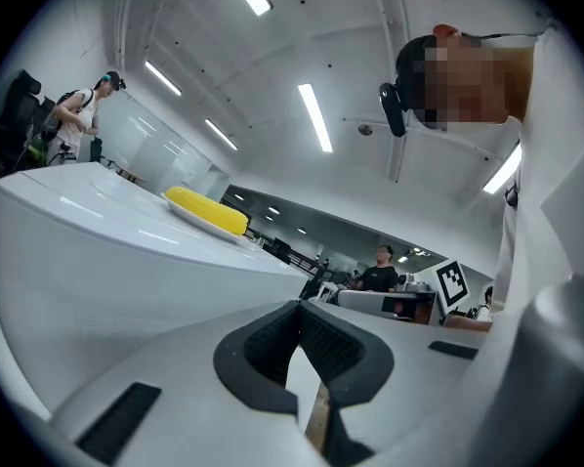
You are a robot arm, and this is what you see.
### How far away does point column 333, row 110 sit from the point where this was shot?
7.4 feet

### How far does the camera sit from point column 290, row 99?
8.2 feet

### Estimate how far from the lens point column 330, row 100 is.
6.8 feet

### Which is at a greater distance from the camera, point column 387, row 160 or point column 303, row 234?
point column 303, row 234

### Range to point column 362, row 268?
14.6 feet

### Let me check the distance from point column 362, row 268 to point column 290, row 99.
16.5 feet

